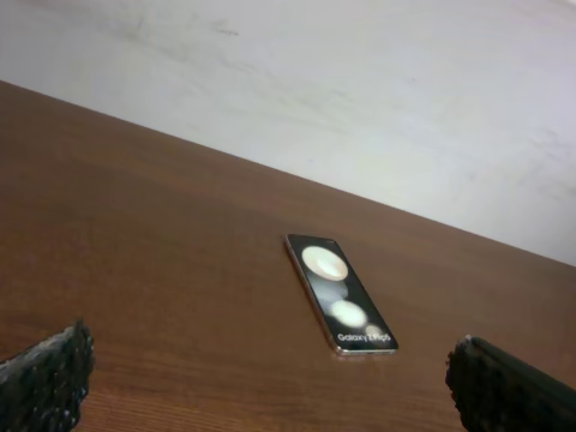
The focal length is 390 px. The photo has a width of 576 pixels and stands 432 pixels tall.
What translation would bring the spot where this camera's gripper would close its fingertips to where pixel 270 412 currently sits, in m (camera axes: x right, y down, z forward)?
(-0.009, 0.104, 0.178)

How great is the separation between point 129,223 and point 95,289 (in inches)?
3.86

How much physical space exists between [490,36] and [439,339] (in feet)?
1.42

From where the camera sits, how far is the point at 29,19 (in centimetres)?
51.9

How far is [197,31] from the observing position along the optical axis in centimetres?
53.7

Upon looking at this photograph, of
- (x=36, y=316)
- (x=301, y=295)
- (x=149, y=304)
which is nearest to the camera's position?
(x=36, y=316)

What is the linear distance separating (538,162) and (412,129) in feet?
0.76

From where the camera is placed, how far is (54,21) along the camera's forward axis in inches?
20.52

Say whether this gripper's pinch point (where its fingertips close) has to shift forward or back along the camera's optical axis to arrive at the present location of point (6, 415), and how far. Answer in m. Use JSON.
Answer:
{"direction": "back", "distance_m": 0.030}

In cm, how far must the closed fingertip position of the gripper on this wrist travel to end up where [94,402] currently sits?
20.0

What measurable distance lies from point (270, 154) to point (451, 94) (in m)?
0.29

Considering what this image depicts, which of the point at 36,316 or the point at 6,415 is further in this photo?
the point at 36,316

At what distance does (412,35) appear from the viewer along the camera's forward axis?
55.2 cm

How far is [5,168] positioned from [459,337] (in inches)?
20.32

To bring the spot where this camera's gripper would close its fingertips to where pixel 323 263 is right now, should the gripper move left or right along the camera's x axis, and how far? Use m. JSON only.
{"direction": "right", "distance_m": 0.043}

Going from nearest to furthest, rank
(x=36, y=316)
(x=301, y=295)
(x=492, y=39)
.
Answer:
(x=36, y=316) → (x=301, y=295) → (x=492, y=39)

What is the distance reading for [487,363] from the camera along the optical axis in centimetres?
8.5

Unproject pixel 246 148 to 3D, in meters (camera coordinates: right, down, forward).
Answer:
(-0.067, -0.109, 0.625)

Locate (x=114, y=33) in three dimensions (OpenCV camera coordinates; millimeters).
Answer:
(-241, -254, 532)

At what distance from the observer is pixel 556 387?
2.73 inches

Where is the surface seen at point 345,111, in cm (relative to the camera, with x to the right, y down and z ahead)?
(8.7, -16.1, 60.2)

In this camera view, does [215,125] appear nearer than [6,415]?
No

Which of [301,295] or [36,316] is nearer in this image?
[36,316]

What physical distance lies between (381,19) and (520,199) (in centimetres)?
40.3

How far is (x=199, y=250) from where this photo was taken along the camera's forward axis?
39.7 cm

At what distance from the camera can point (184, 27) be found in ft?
1.75

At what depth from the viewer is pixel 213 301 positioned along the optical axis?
1.122 feet
